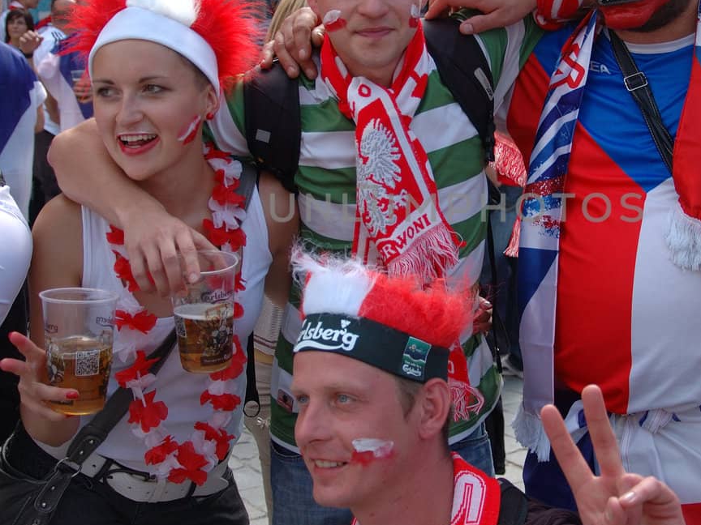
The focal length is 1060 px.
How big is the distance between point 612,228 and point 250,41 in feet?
3.44

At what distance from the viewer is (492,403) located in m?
2.94

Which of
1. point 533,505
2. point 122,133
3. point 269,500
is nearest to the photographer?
point 533,505

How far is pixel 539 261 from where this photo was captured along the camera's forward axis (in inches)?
106

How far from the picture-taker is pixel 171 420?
8.61ft

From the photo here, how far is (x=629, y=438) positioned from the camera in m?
2.58

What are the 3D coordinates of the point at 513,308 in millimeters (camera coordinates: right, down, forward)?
(437, 124, 2824)

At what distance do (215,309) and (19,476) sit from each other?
2.19 feet

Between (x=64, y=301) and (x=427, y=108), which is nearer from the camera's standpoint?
(x=64, y=301)

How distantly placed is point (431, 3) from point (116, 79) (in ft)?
2.92

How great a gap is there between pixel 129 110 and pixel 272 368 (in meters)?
1.04

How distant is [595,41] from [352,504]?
1.45m

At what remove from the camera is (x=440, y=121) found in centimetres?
274

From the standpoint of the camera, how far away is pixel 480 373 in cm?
285

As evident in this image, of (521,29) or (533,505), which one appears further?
(521,29)

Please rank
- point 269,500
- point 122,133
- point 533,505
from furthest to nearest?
point 269,500 > point 122,133 > point 533,505

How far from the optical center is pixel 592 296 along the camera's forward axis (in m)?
2.58

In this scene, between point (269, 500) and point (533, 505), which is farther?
point (269, 500)

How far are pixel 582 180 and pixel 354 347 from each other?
947mm

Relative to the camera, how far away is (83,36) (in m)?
2.67

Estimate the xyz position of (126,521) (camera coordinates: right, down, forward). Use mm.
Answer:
(-534, 622, 2650)

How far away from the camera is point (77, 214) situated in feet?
8.55

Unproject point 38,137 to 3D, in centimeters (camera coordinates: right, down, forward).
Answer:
(-262, -107, 918)
